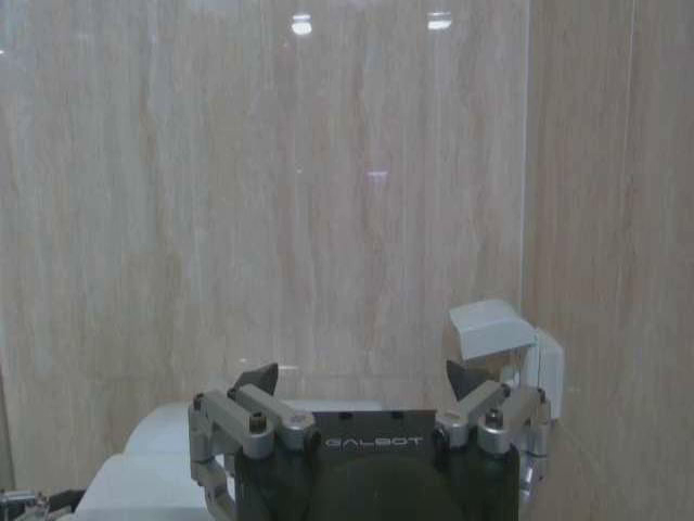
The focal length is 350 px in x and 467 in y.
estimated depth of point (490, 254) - 25.7 in
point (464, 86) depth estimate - 24.9 in
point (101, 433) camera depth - 28.5 in
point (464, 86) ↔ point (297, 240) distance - 14.7 in
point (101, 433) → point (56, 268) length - 10.6 in
